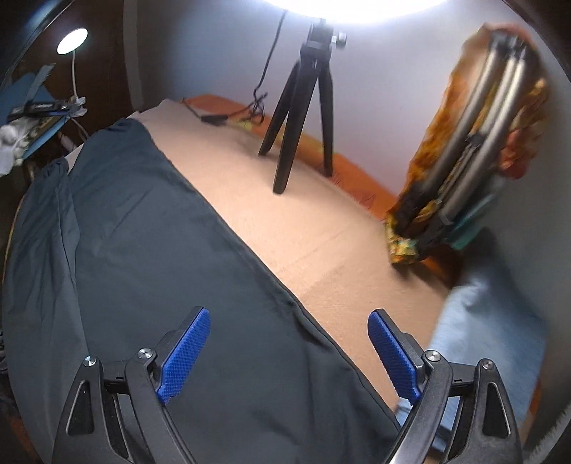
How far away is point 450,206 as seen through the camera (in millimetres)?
176

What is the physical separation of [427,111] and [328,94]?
119mm

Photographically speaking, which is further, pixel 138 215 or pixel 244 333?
pixel 138 215

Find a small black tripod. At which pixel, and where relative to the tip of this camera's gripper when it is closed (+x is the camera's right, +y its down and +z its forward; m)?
(303,107), offset (0.017, -0.184, 0.071)

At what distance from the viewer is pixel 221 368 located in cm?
14.2

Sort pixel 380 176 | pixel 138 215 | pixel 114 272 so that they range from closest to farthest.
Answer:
pixel 114 272 → pixel 138 215 → pixel 380 176

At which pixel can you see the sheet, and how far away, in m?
(303,221), 0.236 m

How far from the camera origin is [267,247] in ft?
0.699

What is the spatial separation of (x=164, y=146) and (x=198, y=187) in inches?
5.15

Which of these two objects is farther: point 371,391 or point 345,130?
point 345,130

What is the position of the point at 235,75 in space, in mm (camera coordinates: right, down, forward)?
(-111, -366, 359)

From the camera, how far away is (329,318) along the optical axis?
0.598 feet

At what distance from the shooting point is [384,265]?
21.8cm

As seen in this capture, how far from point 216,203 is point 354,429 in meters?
0.253

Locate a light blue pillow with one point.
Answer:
(482, 339)

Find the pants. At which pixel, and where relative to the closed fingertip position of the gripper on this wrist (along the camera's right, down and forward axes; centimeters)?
[150,250], offset (-13.6, -3.3, 5.9)

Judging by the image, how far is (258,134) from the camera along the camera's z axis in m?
0.323

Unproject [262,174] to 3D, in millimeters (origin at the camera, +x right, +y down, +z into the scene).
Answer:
(-32, -91, 268)

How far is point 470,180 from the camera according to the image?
5.99 inches

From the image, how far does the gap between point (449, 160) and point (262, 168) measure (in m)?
0.226

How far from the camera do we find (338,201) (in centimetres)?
26.0
